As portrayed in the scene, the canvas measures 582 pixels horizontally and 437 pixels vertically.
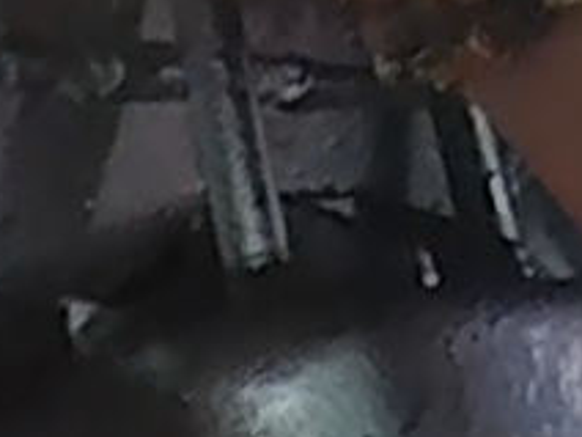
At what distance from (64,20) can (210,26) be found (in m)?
0.03

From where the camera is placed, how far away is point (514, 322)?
1.059 ft

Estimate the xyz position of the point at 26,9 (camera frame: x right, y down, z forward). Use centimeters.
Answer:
(-4.9, -3.8, 31.0)

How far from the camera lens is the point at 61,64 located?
1.030 ft

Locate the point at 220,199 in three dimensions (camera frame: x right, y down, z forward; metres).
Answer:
(-0.013, -0.004, 0.318)

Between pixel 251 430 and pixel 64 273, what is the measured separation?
0.06 m

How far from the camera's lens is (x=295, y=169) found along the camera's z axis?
360mm

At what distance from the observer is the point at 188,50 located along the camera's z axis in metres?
0.32

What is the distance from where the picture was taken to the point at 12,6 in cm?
30.8

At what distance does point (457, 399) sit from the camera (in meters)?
0.30

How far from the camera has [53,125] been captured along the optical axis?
313mm

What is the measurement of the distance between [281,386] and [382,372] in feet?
0.07

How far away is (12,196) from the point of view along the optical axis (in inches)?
12.02

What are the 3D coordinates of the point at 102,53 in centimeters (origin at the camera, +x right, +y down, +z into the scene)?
(-3.6, -3.1, 32.0)

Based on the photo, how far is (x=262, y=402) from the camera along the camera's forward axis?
0.929ft
